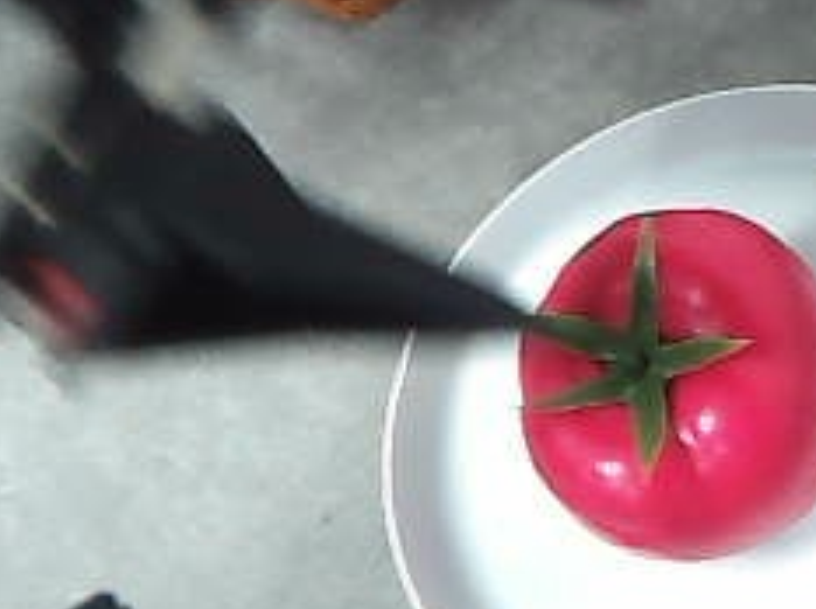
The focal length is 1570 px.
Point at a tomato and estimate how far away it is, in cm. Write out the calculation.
Pixel: (684, 372)
Opposite edges: (684, 211), (684, 558)
Size in pixels = 558 - 211 = 347 px
Actual size: about 7.7 cm
Depth = focal length * actual size / size in pixels = 1570 * 7.7 / 347 = 34.8 cm
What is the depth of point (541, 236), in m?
0.437
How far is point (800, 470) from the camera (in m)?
0.343
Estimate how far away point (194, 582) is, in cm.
43.2
